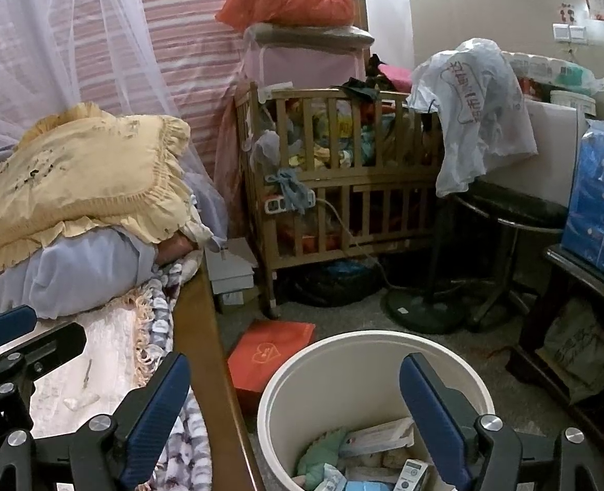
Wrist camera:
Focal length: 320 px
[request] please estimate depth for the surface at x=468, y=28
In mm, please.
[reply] 1313
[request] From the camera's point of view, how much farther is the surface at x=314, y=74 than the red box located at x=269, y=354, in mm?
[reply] 317
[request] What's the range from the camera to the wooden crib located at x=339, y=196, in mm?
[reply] 1141
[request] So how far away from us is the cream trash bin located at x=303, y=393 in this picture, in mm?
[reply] 391
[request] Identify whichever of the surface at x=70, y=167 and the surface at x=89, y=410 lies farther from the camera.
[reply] surface at x=70, y=167
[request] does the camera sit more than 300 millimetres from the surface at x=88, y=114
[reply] yes
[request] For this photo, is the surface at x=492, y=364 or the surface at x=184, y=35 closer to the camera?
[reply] surface at x=492, y=364
